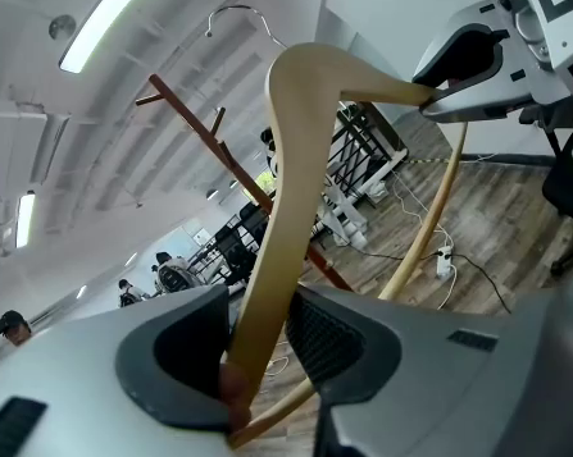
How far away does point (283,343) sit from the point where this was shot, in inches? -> 68.8 in
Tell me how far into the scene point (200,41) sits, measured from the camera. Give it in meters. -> 1.956 m
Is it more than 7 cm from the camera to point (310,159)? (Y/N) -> Y
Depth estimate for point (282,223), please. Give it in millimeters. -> 98 mm
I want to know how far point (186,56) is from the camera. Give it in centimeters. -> 203.6 cm
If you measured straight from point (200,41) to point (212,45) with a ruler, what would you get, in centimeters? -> 30.1 cm
